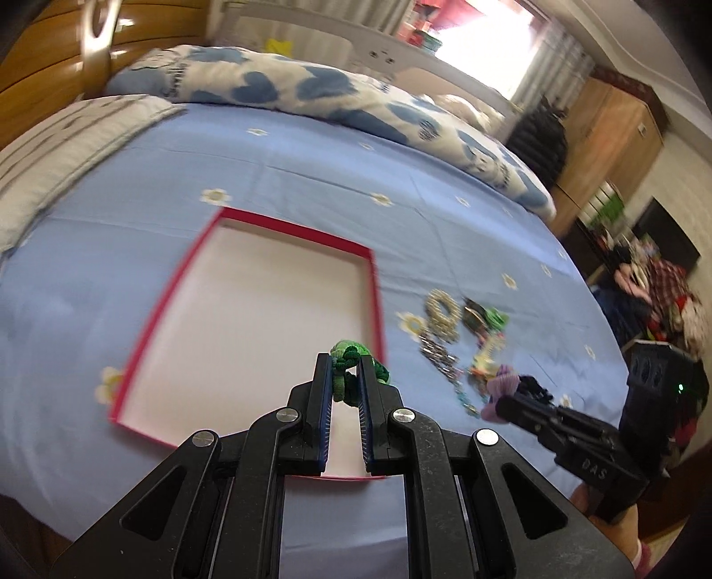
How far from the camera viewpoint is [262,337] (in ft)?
0.83

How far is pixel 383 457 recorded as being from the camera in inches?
2.48

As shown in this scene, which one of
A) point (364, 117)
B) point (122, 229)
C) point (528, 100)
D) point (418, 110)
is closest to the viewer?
point (122, 229)

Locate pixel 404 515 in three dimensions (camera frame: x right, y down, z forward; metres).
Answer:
(0.052, 0.190, 0.174)

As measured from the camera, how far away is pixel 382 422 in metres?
0.08

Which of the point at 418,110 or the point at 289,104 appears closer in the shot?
the point at 289,104

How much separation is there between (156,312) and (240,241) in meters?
0.16

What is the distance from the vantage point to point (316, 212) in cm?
42.7

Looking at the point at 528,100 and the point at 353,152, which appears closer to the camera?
the point at 353,152

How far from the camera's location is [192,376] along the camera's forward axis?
0.20 meters

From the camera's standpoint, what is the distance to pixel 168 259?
268 mm

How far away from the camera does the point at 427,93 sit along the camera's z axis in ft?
4.46

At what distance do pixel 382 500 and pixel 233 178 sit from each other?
48.6cm

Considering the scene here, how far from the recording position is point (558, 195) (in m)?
1.75

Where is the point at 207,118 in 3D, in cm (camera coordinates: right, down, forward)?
(-35.9, -46.0, 55.0)

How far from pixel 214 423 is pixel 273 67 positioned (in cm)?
94.0

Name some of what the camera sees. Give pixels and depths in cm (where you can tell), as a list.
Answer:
- heart-print duvet (311, 89): 68.9 cm
- purple tie (502, 379)
- green braided bracelet (351, 356)
- shallow red-rimmed white tray (160, 309): 20.4 cm

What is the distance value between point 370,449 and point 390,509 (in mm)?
179
